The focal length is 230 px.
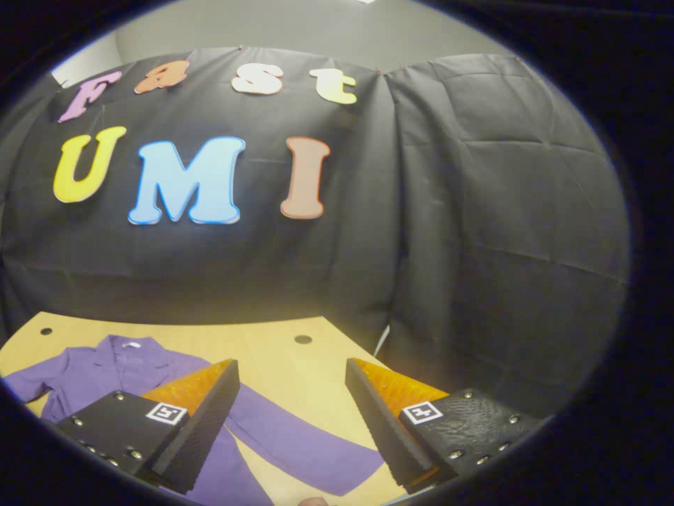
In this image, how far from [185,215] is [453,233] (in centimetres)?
80.6

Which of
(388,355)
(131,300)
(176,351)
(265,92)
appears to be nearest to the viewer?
(176,351)

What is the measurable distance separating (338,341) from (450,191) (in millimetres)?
625

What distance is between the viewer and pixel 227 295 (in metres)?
0.632

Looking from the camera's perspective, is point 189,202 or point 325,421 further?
point 189,202

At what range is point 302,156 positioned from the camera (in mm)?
675

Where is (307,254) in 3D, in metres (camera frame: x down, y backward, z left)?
(0.004, -0.753, 0.100)

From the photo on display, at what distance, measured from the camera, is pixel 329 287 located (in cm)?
81.3

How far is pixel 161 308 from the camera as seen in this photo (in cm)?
52.3

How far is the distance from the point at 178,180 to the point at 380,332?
0.952 m

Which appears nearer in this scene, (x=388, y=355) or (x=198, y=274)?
(x=198, y=274)

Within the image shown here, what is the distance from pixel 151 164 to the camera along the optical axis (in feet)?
1.497

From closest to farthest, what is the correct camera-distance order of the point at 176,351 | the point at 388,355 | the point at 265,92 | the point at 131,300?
the point at 176,351 < the point at 131,300 < the point at 265,92 < the point at 388,355

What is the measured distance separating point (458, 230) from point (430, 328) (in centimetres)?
36.7

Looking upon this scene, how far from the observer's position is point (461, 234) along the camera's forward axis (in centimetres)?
61.0

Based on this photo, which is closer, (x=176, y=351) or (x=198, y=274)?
(x=176, y=351)

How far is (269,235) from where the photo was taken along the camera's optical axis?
0.675 metres

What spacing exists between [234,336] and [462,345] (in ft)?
2.302

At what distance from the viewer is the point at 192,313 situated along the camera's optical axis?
57.7 cm

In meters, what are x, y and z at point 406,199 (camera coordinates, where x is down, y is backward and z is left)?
(-0.213, -0.760, -0.256)

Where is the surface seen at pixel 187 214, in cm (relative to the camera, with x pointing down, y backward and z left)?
(-13.2, -53.6, 42.5)

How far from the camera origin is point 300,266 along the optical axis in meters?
0.748

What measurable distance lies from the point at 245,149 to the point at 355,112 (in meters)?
0.503
